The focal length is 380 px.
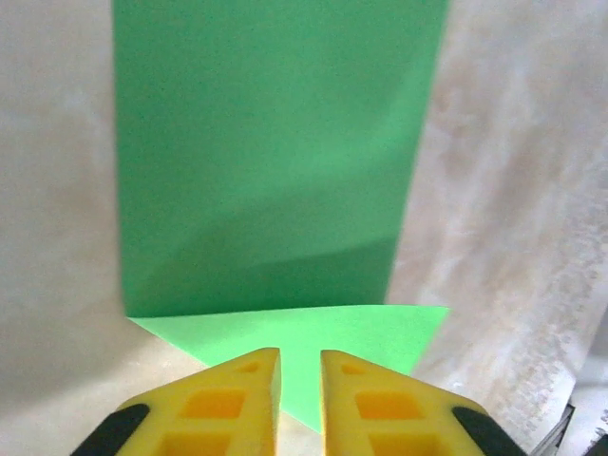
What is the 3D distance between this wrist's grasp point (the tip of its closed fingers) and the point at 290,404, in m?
0.051

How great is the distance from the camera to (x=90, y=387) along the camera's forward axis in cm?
8.9

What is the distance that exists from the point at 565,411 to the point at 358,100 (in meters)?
0.702

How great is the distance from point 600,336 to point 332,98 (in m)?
0.680

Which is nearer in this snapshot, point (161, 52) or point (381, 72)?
point (161, 52)

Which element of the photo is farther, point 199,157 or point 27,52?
point 199,157

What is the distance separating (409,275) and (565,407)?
1.996 ft

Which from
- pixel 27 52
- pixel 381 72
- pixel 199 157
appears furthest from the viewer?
pixel 381 72

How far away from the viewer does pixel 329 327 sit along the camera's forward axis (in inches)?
5.39

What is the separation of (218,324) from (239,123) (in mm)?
56

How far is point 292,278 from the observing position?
11.9 centimetres

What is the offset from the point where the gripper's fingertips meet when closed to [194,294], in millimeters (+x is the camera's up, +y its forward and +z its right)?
(18, 5, -28)

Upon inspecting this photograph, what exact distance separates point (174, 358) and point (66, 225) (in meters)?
0.046

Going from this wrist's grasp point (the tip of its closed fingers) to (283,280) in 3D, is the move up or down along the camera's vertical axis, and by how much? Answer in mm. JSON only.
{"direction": "up", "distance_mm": 19}

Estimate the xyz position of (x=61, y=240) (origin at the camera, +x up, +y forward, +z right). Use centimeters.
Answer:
(-0.2, 7.6, -4.8)

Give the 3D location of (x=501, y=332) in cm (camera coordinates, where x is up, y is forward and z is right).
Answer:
(-7.2, 26.5, 14.5)

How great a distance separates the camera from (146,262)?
0.088 meters

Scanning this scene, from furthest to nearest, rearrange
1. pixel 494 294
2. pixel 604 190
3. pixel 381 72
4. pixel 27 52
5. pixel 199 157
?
pixel 604 190 > pixel 494 294 > pixel 381 72 > pixel 199 157 > pixel 27 52

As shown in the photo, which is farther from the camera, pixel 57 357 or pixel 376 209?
pixel 376 209

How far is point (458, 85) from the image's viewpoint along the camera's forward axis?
14.4cm

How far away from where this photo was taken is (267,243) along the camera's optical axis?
0.109m

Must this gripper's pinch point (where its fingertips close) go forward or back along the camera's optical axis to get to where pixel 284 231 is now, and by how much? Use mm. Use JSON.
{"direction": "forward", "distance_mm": 18}

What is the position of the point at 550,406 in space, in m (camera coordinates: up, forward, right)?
(-0.227, 0.480, 0.329)

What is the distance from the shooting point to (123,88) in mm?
74

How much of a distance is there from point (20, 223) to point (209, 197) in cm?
3.9

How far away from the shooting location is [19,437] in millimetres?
82

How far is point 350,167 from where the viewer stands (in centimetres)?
12.1
